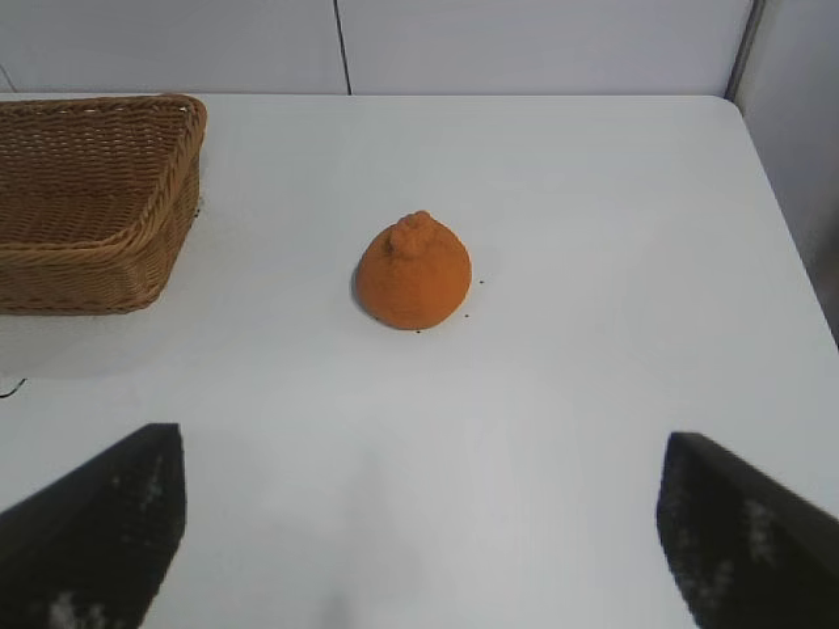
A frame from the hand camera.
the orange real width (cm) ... 8.3
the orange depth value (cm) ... 45.4
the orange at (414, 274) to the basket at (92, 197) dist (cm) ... 31.5
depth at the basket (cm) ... 58.2
